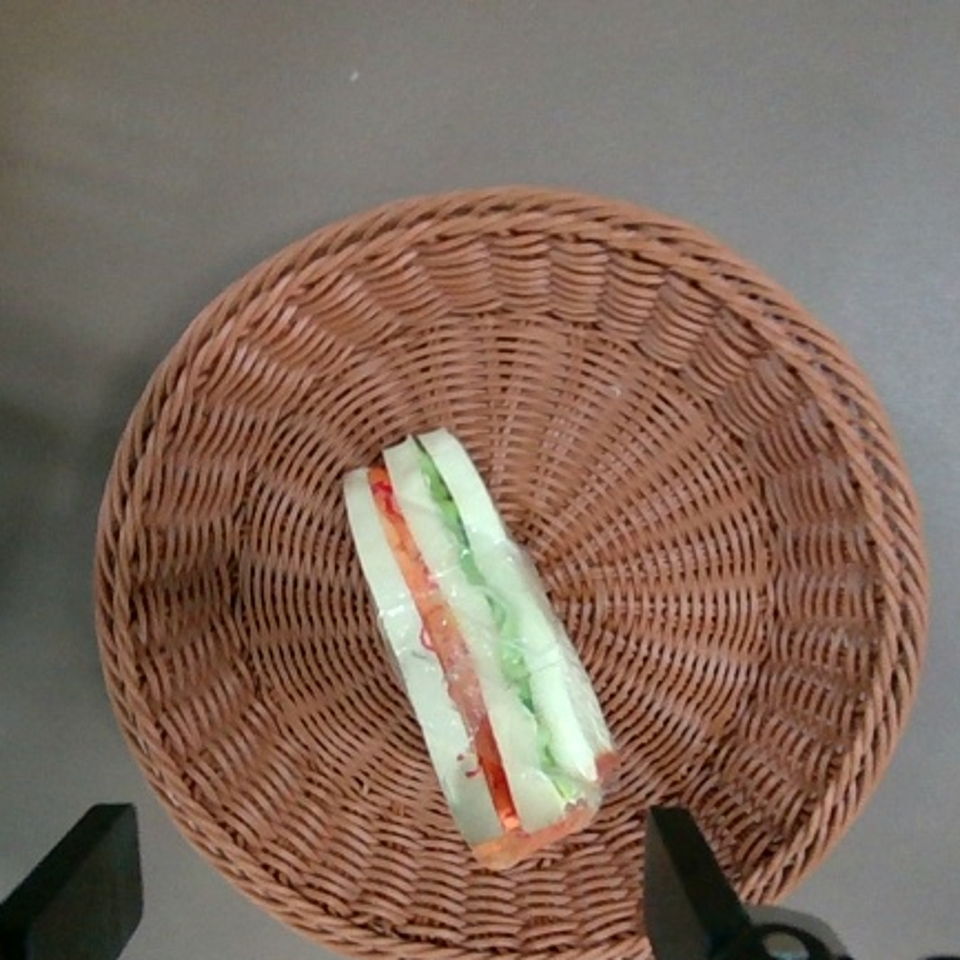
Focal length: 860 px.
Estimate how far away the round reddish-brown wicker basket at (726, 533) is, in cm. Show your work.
Real size ≈ 29.2 cm
Opposite edges: (146, 773), (873, 397)
Size in pixels = √((873 - 146)² + (773 - 397)²) = 818 px
Depth = focal length × real size / size in pixels = 860 × 29.2 / 818 = 30.7 cm
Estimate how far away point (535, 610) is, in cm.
27.1
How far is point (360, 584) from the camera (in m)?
0.34
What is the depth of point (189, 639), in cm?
34.0
